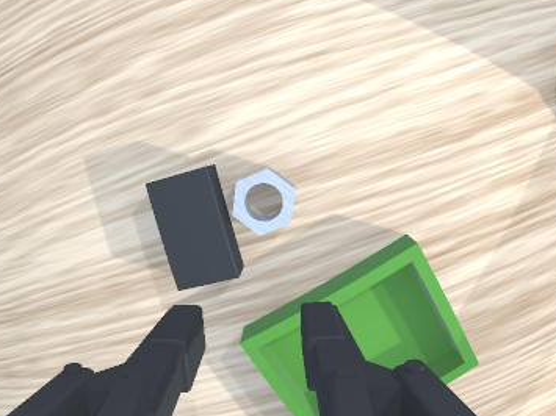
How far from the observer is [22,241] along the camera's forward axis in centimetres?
25.1

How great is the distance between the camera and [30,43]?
23.1 centimetres

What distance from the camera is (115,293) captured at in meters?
0.253

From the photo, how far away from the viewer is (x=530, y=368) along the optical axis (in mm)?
252

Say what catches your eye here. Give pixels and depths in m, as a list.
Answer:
- nut [263,221]: 0.225 m
- box [196,227]: 0.220 m
- tray [375,322]: 0.246 m

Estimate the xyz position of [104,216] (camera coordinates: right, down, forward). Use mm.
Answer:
(-109, 6, 246)

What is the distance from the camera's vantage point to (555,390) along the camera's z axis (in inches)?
10.02

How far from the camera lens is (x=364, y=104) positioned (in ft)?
0.755

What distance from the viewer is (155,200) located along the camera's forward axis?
0.716ft

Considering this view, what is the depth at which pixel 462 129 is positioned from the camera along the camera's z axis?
230 millimetres

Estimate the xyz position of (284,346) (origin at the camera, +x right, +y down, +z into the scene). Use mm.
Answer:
(4, 86, 251)
